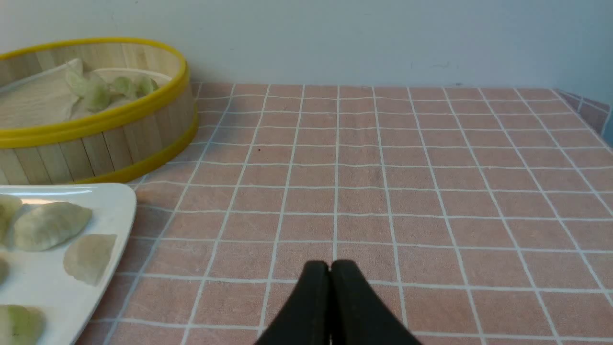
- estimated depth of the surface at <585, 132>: 505 millimetres
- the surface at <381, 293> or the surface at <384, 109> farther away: the surface at <384, 109>
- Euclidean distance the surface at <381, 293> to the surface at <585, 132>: 354 millimetres
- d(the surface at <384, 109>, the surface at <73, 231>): 375 millimetres
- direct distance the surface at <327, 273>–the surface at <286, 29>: 528 millimetres
